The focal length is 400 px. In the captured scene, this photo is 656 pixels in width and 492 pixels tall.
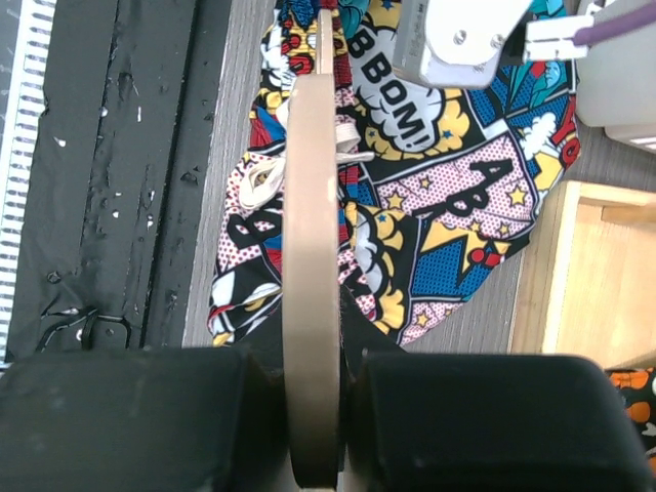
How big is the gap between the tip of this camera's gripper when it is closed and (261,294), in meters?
0.205

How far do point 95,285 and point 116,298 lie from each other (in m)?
0.020

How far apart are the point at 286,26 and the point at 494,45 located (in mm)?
223

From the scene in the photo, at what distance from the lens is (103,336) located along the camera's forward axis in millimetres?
349

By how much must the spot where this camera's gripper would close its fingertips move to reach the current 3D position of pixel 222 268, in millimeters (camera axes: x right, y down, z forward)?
(-89, 1, 195)

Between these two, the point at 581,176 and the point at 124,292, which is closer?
the point at 124,292

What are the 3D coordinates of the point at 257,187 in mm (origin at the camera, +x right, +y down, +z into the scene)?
(-63, -51, 352)

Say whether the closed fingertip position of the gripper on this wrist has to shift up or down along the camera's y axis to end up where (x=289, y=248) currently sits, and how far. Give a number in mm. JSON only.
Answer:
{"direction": "up", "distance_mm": 17}

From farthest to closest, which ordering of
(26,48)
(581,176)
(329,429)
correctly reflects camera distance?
(581,176)
(26,48)
(329,429)

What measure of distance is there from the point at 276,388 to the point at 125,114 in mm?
357

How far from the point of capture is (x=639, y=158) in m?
0.462

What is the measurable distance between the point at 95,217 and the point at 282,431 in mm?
341

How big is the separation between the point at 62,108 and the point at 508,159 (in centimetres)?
38.9

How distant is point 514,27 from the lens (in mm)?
161

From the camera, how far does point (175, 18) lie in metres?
0.344

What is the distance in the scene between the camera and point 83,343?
34.4cm

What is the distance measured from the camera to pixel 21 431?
1.20 inches

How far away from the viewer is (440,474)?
2.9 cm

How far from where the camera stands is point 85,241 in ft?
1.123

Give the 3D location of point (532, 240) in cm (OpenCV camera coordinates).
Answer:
(21.7, -0.6, 42.8)

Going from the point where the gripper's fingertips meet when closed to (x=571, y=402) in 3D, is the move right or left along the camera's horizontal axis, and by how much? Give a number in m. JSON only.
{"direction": "right", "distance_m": 0.022}

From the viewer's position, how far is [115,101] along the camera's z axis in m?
0.339

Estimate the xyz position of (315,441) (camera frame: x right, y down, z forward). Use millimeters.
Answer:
(-2, 33, 68)

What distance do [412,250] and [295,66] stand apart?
0.193 m

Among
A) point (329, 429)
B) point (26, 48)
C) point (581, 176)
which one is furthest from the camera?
point (581, 176)

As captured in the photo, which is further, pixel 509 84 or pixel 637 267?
pixel 637 267
